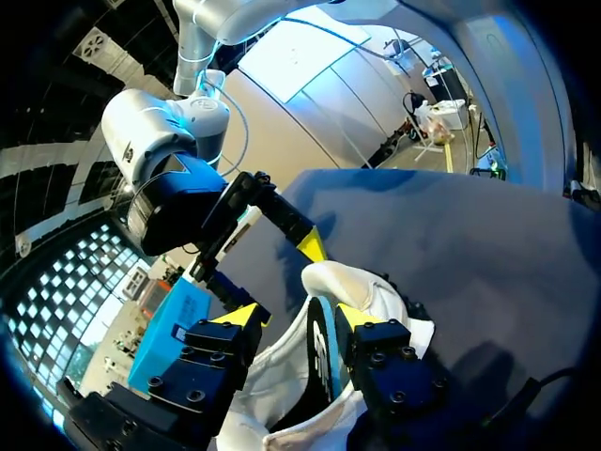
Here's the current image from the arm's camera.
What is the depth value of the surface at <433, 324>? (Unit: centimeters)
13.3 cm.
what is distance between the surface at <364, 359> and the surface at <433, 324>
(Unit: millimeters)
123 mm.
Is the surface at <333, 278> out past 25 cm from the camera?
No.
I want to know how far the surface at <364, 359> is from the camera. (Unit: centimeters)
6.3 cm.
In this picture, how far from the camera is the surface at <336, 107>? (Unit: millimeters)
1858 mm.
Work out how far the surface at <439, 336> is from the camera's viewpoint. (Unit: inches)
4.9 in.
